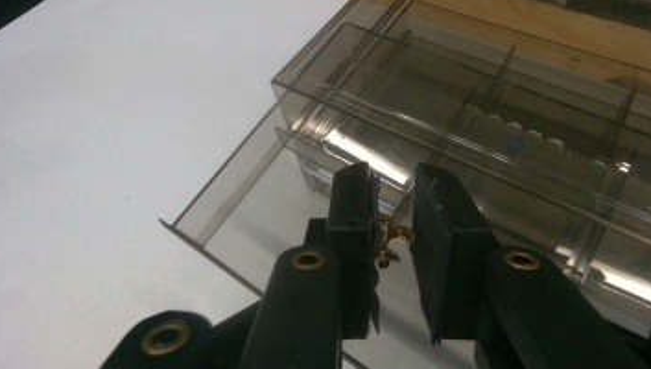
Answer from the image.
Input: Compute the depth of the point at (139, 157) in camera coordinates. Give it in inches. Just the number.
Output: 12.4
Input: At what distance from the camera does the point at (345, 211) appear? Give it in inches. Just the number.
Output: 3.2
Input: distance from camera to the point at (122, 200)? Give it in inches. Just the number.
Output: 11.7
